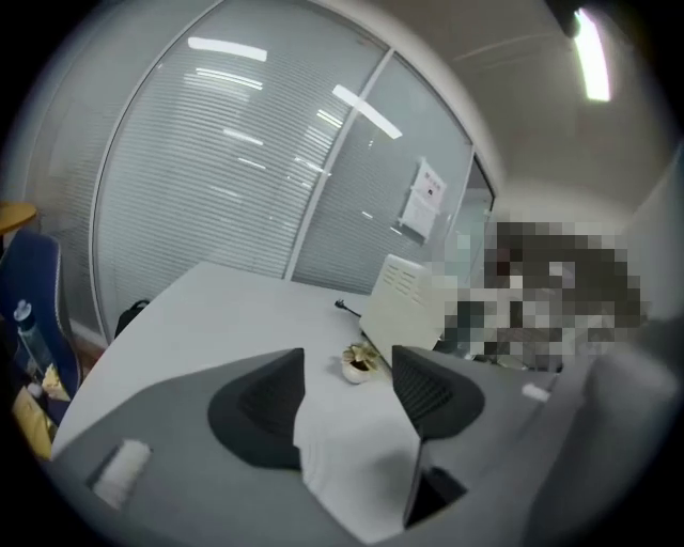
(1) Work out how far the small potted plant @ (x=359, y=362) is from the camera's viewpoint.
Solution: 0.298 m.
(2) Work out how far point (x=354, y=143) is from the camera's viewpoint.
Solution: 0.664 m.
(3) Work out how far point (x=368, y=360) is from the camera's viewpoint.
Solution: 0.286 m.
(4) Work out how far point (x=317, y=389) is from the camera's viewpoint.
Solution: 0.252 m.
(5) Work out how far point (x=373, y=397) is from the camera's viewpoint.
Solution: 0.268 m.
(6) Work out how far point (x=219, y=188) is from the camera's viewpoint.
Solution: 0.501 m.
